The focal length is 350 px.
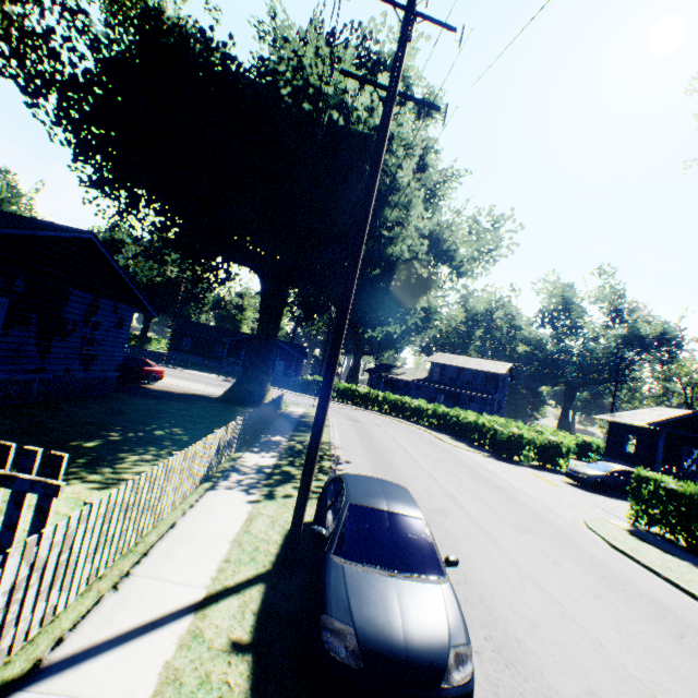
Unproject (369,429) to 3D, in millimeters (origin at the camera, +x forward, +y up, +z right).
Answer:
(24750, -5685, 1431)

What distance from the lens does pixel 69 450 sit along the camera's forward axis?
9.16 meters

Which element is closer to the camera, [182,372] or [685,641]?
[685,641]

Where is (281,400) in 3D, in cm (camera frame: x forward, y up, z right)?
(2364, -351, -454)

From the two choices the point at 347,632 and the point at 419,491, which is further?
the point at 419,491

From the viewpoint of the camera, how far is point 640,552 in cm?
1064

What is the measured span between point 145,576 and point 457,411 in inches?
1205

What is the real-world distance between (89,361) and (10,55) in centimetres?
1267

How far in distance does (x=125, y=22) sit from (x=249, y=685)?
67.9 feet

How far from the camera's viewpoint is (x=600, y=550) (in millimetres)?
10406

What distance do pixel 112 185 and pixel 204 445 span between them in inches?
798

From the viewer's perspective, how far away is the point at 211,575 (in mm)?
5305

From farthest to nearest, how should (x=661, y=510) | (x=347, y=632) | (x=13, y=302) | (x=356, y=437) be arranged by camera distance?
1. (x=356, y=437)
2. (x=661, y=510)
3. (x=13, y=302)
4. (x=347, y=632)

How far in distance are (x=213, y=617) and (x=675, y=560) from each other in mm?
13546

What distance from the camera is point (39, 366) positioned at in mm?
12938

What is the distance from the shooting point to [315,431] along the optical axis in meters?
6.03

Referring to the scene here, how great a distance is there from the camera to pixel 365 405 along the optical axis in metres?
41.3

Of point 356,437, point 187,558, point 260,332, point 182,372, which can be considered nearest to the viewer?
point 187,558

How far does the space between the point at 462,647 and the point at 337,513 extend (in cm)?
228

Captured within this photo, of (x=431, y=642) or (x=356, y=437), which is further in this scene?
(x=356, y=437)

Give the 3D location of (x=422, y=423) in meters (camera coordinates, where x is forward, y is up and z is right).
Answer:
(36.12, -7.73, 7.62)

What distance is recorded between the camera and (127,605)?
4.38 metres

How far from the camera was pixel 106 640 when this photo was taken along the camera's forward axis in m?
3.84
